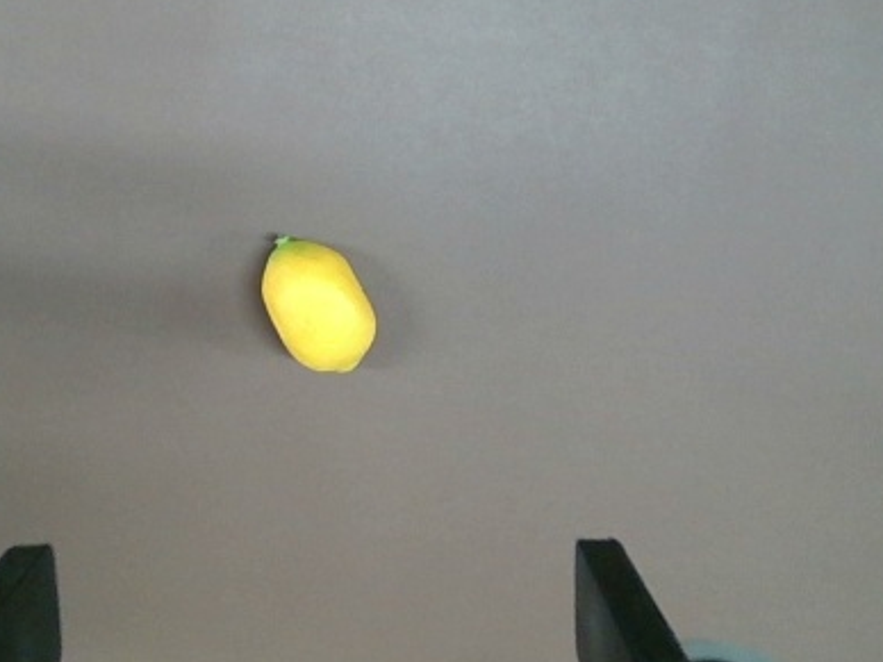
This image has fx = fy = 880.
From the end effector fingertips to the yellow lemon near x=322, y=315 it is 36.2 cm.
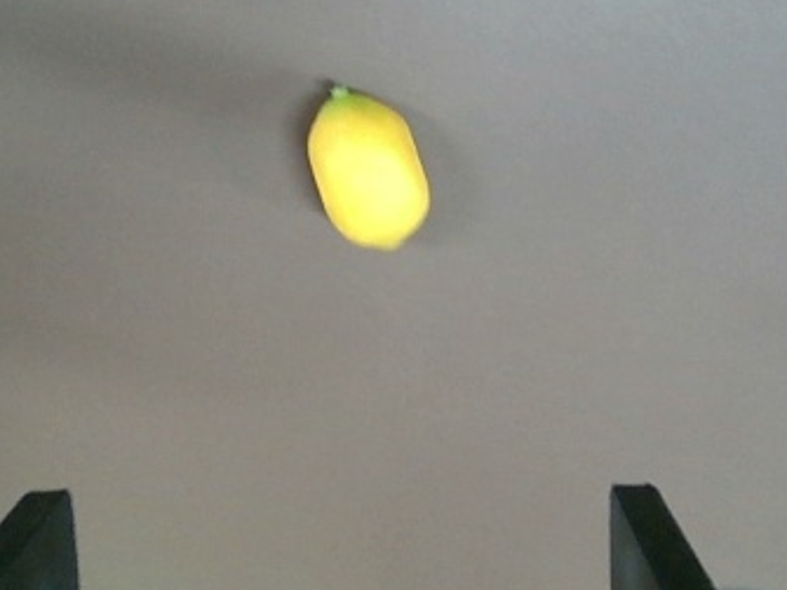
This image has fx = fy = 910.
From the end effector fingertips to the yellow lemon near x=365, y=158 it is 31.7 cm.
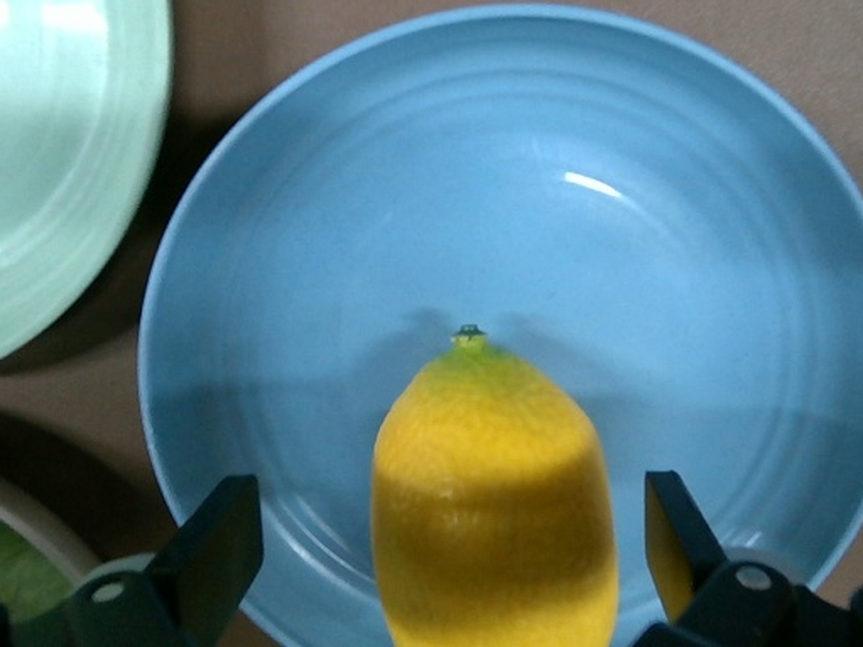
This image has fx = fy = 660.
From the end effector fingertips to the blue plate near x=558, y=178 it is 8.3 cm.
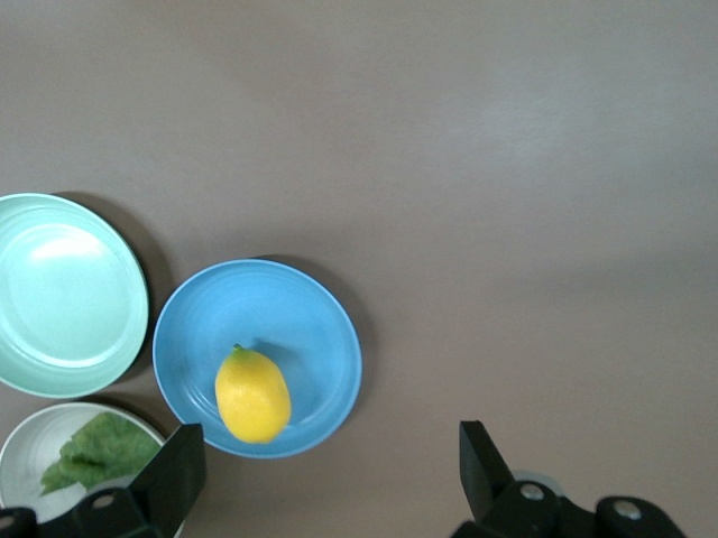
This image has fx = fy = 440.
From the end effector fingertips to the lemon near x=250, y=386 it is 23.1 cm.
